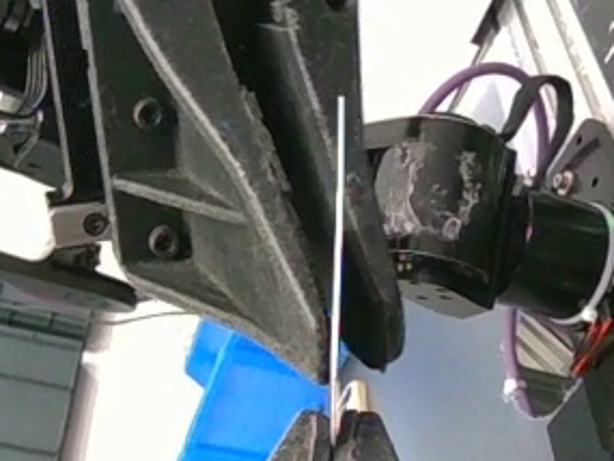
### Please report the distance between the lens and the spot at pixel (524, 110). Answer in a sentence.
That's 56.8 cm.

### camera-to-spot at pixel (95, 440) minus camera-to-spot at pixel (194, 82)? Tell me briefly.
225.6 cm.

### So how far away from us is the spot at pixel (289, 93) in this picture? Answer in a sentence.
The camera is 19.0 cm from the spot at pixel (289, 93).

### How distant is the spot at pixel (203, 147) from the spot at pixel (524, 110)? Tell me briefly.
Just about 40.2 cm.

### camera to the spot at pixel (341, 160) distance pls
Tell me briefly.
Roughly 17.8 cm.

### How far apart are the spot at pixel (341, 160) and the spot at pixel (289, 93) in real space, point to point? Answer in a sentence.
It's about 2.1 cm.

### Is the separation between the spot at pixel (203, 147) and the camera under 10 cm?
no

